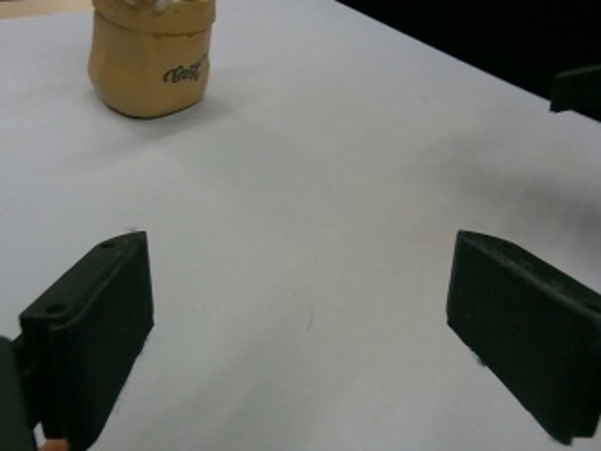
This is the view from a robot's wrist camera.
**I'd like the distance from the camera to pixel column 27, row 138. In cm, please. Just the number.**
23.6

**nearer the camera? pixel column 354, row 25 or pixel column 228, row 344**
pixel column 228, row 344

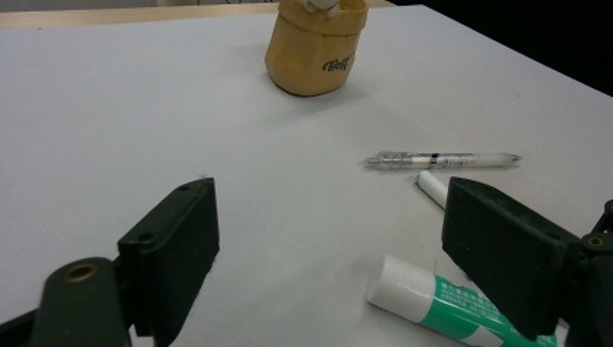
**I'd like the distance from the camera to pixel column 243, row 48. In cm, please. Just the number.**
34.4

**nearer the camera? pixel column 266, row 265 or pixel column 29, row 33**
pixel column 266, row 265

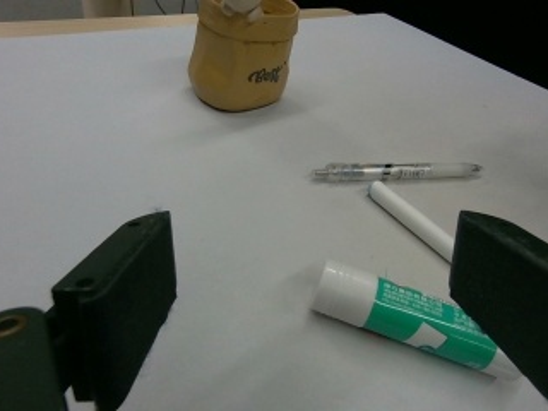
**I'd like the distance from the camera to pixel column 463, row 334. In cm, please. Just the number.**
16.2

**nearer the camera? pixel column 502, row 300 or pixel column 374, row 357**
pixel column 502, row 300

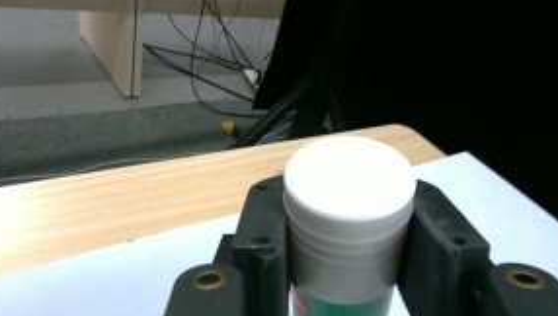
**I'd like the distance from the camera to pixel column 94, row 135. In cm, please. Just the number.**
146.4

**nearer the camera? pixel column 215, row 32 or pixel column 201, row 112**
pixel column 201, row 112

